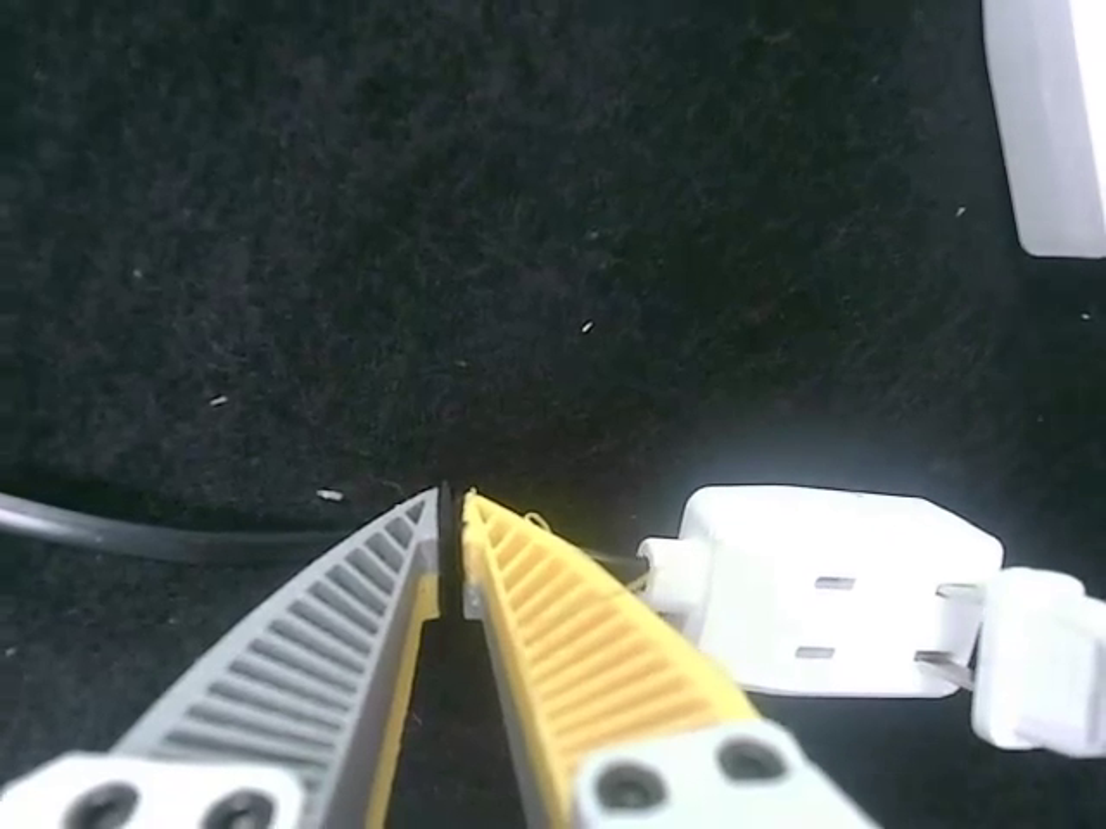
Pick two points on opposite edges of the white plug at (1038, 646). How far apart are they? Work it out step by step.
Real span ≈ 2.3 cm
Endpoints: (1038, 570), (1038, 748)
Span in the image = 748 − 570 = 178 px
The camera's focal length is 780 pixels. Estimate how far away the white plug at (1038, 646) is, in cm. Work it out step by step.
Depth = focal length × real span / span in the image = 780 × 2.3 / 178 = 10.1 cm
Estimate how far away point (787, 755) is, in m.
0.068
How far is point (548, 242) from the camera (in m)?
0.112
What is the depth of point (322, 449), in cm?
11.3
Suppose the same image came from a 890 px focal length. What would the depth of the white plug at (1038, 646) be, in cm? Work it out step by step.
Depth = focal length × real span / span in the image = 890 × 2.3 / 178 = 11.5 cm
